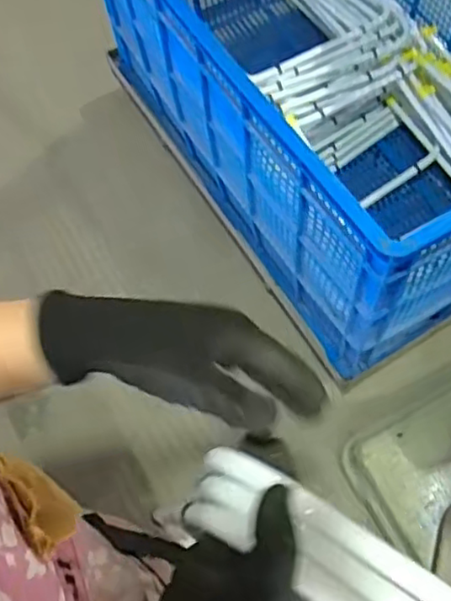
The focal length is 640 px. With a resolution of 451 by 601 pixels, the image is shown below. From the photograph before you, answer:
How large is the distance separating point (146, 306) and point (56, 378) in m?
0.068

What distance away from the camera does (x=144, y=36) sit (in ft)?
4.855

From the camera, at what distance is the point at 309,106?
1401 millimetres

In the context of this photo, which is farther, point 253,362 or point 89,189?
point 89,189

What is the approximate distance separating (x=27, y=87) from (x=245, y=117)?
1248 mm

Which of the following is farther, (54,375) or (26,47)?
(26,47)

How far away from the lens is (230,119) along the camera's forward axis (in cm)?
113.1

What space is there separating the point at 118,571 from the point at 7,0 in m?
1.960

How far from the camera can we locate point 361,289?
1026mm

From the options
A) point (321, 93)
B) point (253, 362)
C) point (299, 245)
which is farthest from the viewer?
point (321, 93)

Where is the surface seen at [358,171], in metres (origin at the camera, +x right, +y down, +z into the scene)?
(0.337, -0.325, 1.600)

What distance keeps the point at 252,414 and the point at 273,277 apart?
115.3 cm

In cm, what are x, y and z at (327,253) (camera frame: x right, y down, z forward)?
(17.5, -7.9, 107.5)

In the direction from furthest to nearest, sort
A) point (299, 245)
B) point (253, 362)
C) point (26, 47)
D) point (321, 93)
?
point (26, 47) → point (321, 93) → point (299, 245) → point (253, 362)

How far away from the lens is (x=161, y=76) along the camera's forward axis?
4.961ft

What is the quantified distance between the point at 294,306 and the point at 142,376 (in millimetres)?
1089

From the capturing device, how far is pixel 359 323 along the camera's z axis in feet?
3.655

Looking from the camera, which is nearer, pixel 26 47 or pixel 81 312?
pixel 81 312

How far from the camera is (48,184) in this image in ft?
7.185

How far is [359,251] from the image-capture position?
3.106 feet

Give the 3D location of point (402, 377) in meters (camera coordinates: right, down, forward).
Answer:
(0.410, 0.177, 1.444)

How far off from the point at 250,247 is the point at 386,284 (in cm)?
60.8

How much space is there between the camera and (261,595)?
12.44 inches
